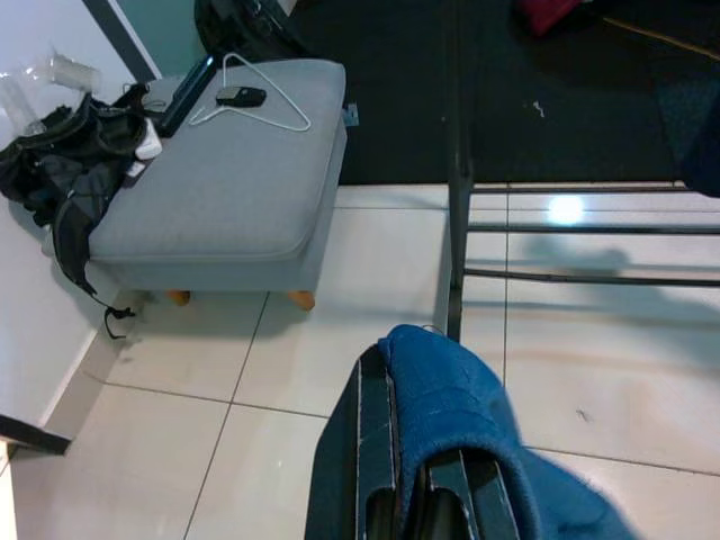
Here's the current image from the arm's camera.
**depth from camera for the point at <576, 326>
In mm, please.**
Around 922 millimetres

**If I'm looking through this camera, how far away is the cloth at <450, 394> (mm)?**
Around 76 millimetres

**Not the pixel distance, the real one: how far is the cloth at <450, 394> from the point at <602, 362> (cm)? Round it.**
Around 93 centimetres

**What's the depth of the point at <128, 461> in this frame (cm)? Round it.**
Around 97 centimetres

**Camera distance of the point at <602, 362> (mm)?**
Around 873 millimetres

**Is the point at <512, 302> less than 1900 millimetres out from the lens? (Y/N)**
Y

